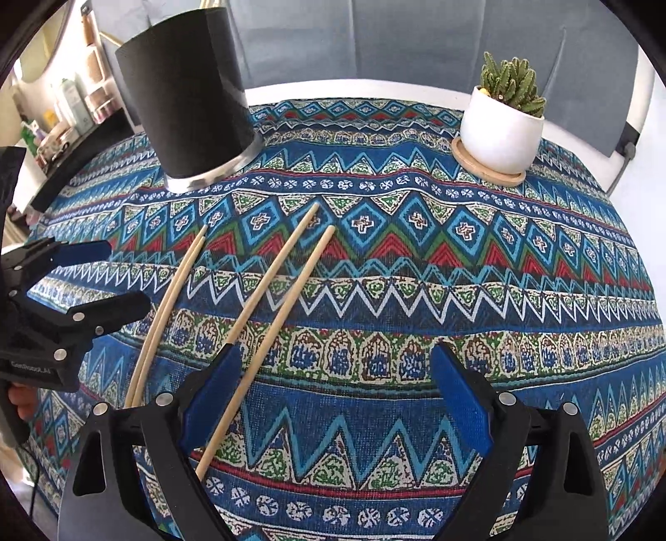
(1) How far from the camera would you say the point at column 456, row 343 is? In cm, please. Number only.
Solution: 11.9
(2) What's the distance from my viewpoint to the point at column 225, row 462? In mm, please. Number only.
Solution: 93
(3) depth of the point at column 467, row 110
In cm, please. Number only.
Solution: 17.6
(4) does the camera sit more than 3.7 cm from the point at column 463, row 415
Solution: Yep
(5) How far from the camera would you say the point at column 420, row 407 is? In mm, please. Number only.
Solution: 104
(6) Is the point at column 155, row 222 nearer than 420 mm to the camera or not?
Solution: Yep
